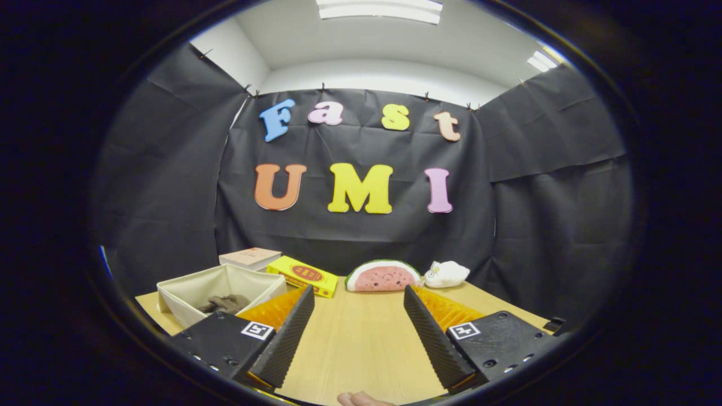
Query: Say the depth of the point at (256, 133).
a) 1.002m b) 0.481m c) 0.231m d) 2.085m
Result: a) 1.002m
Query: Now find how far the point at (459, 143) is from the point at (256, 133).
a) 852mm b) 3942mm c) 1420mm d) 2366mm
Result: c) 1420mm
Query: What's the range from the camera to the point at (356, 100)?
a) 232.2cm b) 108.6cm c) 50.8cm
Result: b) 108.6cm
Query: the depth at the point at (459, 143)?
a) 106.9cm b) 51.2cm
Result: a) 106.9cm
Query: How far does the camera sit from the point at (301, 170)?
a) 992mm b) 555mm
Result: a) 992mm
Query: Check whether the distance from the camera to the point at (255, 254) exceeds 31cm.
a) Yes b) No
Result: a) Yes
